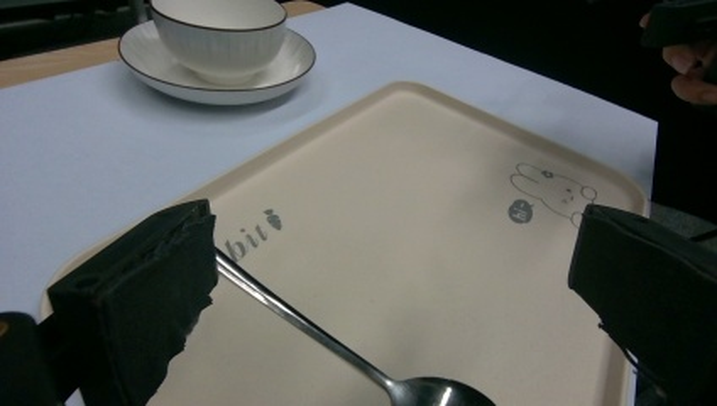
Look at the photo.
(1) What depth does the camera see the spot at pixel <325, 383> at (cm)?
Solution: 17.6 centimetres
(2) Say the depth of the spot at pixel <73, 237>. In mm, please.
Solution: 215 millimetres
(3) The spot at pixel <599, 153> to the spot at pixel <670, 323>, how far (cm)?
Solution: 39.2 centimetres
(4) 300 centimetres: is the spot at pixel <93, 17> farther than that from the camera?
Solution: no
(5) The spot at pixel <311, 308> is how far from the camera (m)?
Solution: 0.204 metres
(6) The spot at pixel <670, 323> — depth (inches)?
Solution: 2.5 inches
